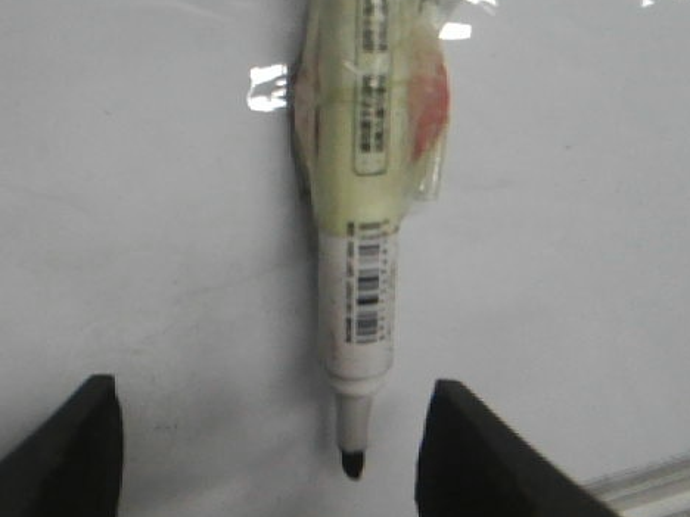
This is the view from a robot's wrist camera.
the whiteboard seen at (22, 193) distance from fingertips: 69 mm
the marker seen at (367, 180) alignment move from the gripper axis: right 17 mm and up 35 mm
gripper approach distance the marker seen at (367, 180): 21 mm
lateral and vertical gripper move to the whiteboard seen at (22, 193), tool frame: left 49 mm and up 26 mm
